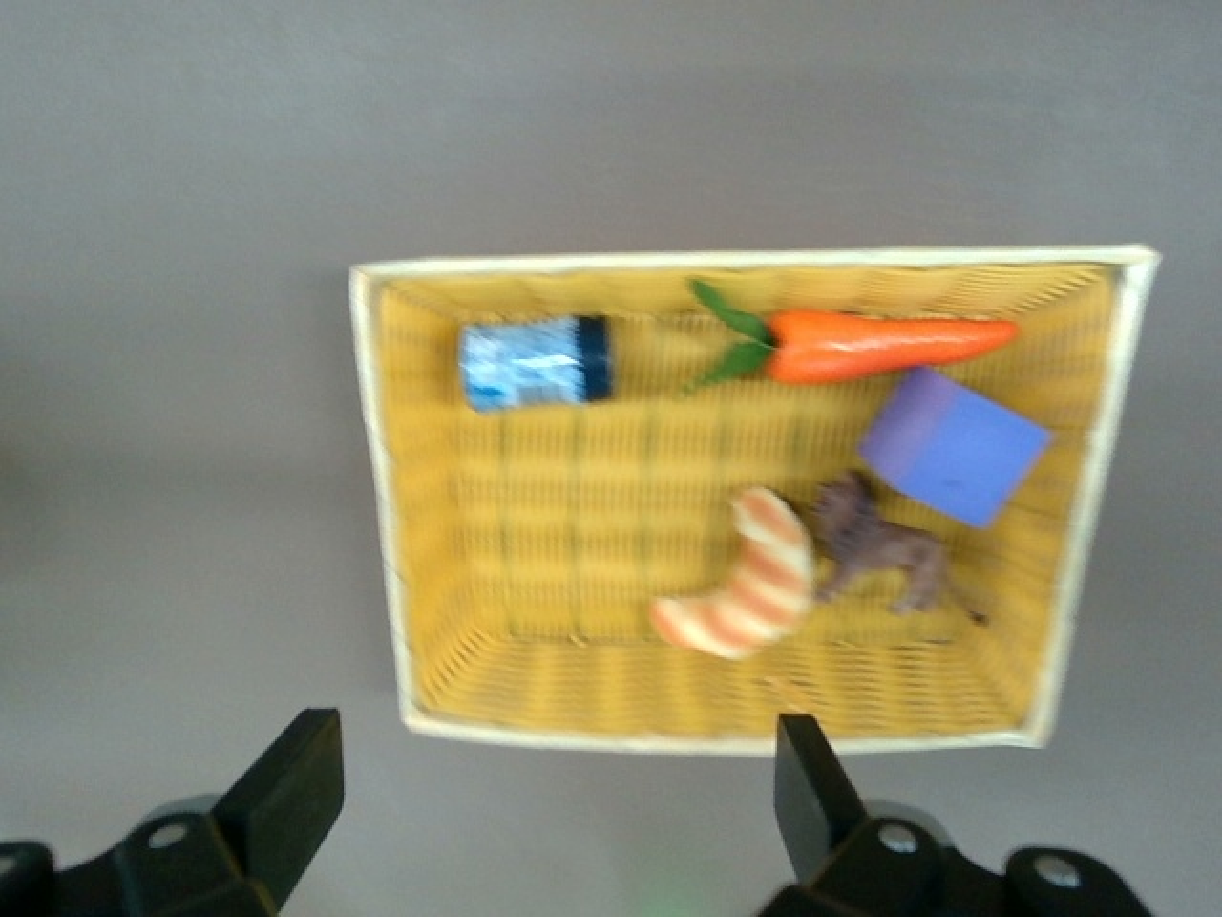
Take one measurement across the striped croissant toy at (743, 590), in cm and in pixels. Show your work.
Physical span: about 10.1 cm
Edge pixels: (698, 648), (799, 521)
Span in pixels = sqrt((799 - 698)^2 + (648 - 521)^2) = 162 px
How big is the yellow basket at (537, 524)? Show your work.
Physical span: about 38.6 cm
Edge pixels: (380, 509), (1100, 497)
Span in pixels = sqrt((1100 - 380)^2 + (509 - 497)^2) = 720 px
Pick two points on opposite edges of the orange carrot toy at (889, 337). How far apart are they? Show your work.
Physical span: about 15.0 cm
Edge pixels: (746, 335), (1010, 340)
Span in pixels = sqrt((1010 - 746)^2 + (340 - 335)^2) = 264 px
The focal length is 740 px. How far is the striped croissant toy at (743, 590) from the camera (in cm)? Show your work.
Distance from the camera = focal length * physical span / span in pixels = 740 * 10.1 / 162 = 46.1 cm
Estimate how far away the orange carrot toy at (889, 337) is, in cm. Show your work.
Distance from the camera = focal length * physical span / span in pixels = 740 * 15.0 / 264 = 42.0 cm
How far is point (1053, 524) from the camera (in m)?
0.412
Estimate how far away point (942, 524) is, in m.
0.462
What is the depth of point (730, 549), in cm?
47.0
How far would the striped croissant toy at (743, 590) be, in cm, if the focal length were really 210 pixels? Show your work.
Distance from the camera = focal length * physical span / span in pixels = 210 * 10.1 / 162 = 13.1 cm
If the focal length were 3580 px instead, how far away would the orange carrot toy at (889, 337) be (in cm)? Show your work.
Distance from the camera = focal length * physical span / span in pixels = 3580 * 15.0 / 264 = 203.4 cm
